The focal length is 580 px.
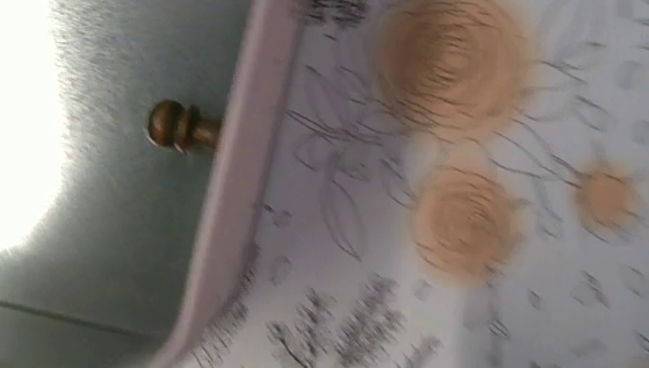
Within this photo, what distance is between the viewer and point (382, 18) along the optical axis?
0.500 ft

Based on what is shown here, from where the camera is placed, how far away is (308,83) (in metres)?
0.151

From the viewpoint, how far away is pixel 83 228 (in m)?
0.148

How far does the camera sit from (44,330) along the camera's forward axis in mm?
146

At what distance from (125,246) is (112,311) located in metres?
0.017

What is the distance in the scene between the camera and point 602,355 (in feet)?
0.488

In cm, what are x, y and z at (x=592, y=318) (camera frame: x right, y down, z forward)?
(7.1, 3.5, 14.9)

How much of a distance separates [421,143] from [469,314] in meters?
0.046

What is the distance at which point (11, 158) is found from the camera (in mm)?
149

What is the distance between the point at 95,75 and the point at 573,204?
0.417 feet

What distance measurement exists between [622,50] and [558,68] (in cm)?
1.8

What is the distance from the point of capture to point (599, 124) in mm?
152

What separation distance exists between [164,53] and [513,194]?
96 mm

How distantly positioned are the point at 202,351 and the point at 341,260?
42 mm

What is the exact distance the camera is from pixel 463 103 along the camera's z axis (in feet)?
0.498

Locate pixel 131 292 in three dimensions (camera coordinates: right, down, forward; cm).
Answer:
(-4.9, 2.8, 14.7)

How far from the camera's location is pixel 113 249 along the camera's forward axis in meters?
0.148

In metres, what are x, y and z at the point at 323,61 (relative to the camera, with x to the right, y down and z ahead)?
(0.000, -0.031, 0.152)
